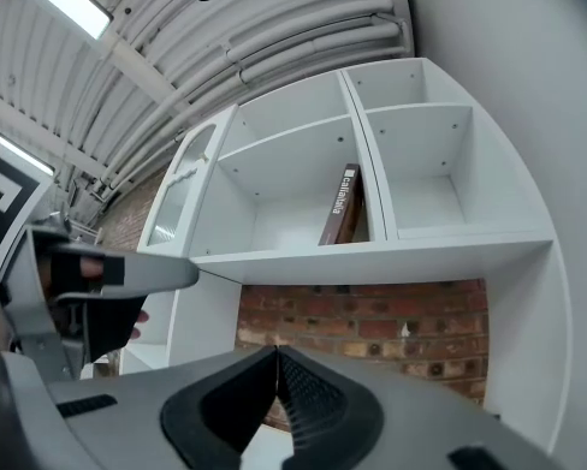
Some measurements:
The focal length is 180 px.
Given 910 mm, is the point seen at (339, 208) nearer the camera than that? -> yes
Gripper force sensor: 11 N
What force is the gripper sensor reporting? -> The gripper force sensor reads 11 N.
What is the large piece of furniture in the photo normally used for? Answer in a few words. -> Storing and displaying things
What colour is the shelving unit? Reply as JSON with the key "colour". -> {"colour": "white"}
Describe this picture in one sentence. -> A gripper is in front of a tall white shelving unit that stands against a brick wall, with pipes running along the ceiling above.
